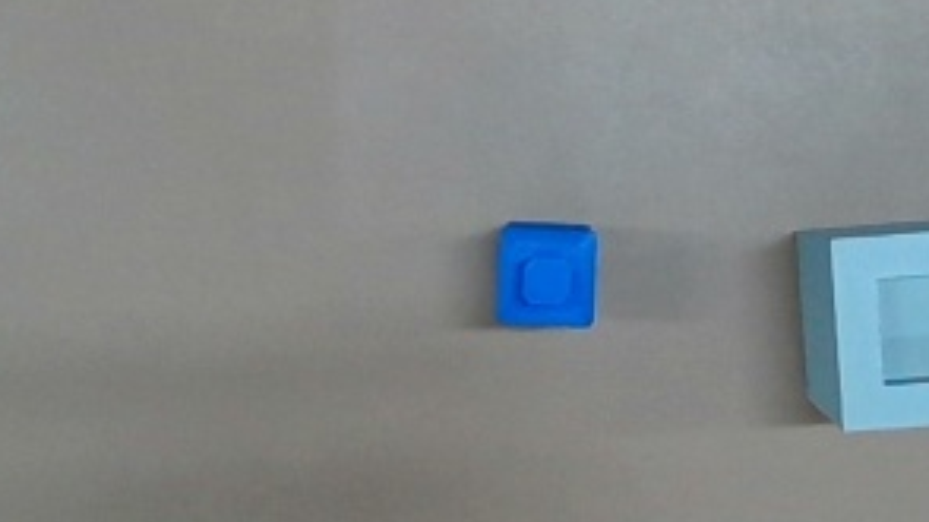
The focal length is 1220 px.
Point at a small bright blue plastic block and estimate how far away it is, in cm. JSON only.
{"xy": [548, 270], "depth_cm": 57.5}
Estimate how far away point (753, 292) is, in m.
0.646
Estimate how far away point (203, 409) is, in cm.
65.2
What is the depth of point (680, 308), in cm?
64.7
